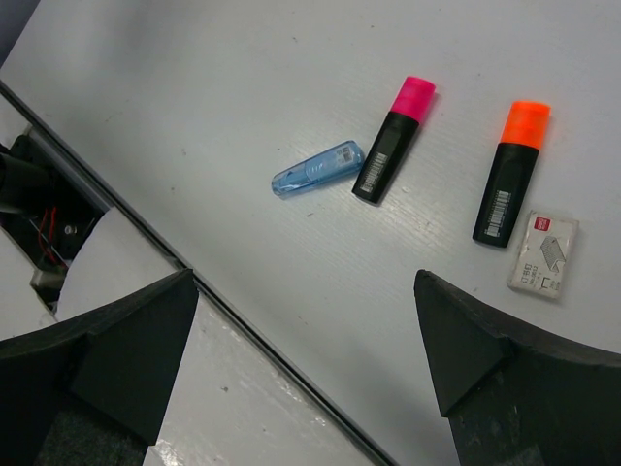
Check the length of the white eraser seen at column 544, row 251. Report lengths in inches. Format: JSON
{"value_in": 2.0}
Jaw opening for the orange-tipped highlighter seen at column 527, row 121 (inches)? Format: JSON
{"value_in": 1.0}
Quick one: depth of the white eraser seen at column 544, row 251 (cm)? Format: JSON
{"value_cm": 24.7}
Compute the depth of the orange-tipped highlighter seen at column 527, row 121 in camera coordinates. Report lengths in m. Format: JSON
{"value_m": 0.266}
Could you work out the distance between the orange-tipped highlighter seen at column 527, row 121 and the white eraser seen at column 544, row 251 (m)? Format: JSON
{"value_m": 0.092}
